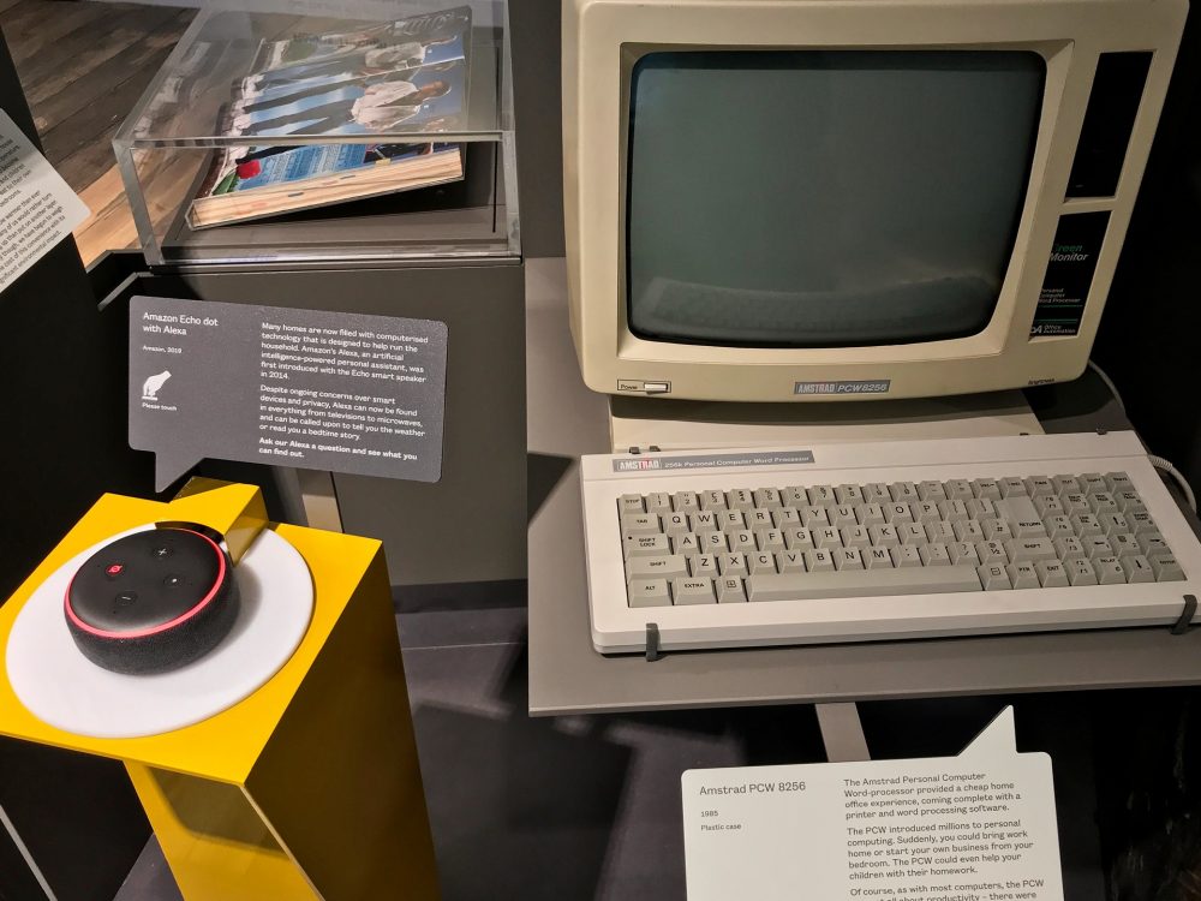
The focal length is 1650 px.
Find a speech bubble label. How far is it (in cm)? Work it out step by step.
Location: (285, 388)
Edges: (131, 374), (443, 403)
Span in the image = sqrt((443 - 131)^2 + (403 - 374)^2) = 313 px
Actual span: about 18.5 cm
Depth = focal length * actual span / span in the image = 1650 * 18.5 / 313 = 97.5 cm
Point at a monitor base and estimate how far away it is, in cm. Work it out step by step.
Location: (811, 419)
Edges: (609, 427), (1034, 416)
Span in the image = sqrt((1034 - 609)^2 + (427 - 416)^2) = 425 px
Actual span: about 29.7 cm
Depth = focal length * actual span / span in the image = 1650 * 29.7 / 425 = 115.3 cm
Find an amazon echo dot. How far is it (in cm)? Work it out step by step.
Location: (153, 600)
Edges: (71, 636), (232, 564)
Span in the image = sqrt((232 - 71)^2 + (636 - 564)^2) = 176 px
Actual span: about 10.0 cm
Depth = focal length * actual span / span in the image = 1650 * 10.0 / 176 = 93.8 cm
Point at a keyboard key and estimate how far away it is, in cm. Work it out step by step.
Location: (862, 583)
Edges: (747, 588), (978, 578)
Span in the image = sqrt((978 - 747)^2 + (588 - 578)^2) = 231 px
Actual span: about 14.1 cm
Depth = focal length * actual span / span in the image = 1650 * 14.1 / 231 = 100.7 cm
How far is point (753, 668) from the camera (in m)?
0.996
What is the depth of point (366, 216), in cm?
135.1
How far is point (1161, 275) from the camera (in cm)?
123.8
